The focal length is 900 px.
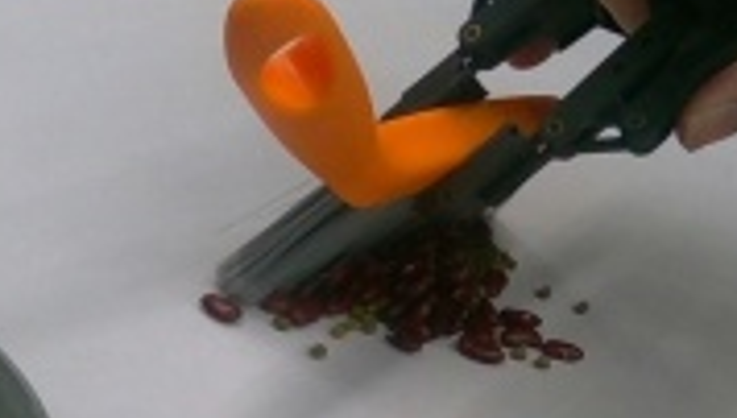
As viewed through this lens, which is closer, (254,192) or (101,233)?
(101,233)

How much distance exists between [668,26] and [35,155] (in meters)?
0.227

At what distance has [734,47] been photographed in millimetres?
267

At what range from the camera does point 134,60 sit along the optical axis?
17.26 inches

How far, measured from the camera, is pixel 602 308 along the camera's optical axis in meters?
0.357

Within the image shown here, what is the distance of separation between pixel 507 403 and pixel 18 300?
0.160m

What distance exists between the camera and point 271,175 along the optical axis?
377 mm

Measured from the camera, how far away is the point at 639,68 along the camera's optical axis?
26.8cm

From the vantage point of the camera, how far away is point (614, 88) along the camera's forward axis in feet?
0.884

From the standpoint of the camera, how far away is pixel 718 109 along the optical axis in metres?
0.271

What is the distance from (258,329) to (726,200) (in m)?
0.275

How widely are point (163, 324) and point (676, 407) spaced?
0.175m

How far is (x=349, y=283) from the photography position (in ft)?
1.047

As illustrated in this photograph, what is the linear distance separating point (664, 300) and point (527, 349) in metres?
0.082

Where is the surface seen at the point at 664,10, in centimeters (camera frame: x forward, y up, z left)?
(27.0, 5.4, -8.0)

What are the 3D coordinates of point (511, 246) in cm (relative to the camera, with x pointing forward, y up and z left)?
(37.9, -1.6, -5.7)

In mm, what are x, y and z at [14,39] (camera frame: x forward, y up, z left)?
(426, 82, 171)

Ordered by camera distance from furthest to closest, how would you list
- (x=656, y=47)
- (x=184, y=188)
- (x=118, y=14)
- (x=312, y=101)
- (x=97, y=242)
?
(x=118, y=14) → (x=184, y=188) → (x=97, y=242) → (x=656, y=47) → (x=312, y=101)

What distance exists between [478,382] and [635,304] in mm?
97

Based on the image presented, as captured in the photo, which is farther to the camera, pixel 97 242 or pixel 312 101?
pixel 97 242

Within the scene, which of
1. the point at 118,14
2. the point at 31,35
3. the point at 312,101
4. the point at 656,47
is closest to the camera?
the point at 312,101

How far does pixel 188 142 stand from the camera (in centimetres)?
38.4

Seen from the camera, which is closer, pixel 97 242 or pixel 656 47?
pixel 656 47
